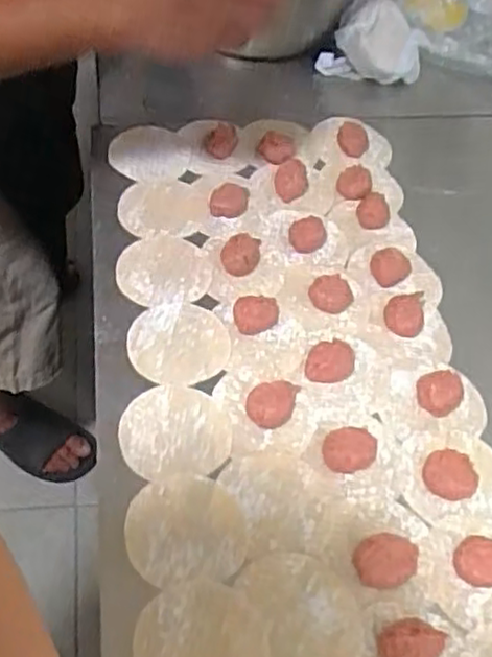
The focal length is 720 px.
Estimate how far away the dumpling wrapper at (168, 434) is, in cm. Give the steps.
Edge pixels: (118, 434), (232, 434)
True size ≈ 8.9 cm
Apparent size = 232 - 118 = 114 px
Depth = focal length × true size / apparent size = 720 × 8.9 / 114 = 56.2 cm
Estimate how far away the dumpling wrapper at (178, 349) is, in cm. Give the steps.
Edge pixels: (126, 344), (231, 344)
True size ≈ 9.0 cm
Apparent size = 231 - 126 = 105 px
Depth = focal length × true size / apparent size = 720 × 9.0 / 105 = 61.7 cm
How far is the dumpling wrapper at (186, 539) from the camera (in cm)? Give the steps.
Edge pixels: (124, 532), (248, 532)
True size ≈ 8.8 cm
Apparent size = 248 - 124 = 124 px
Depth = focal length × true size / apparent size = 720 × 8.8 / 124 = 51.1 cm
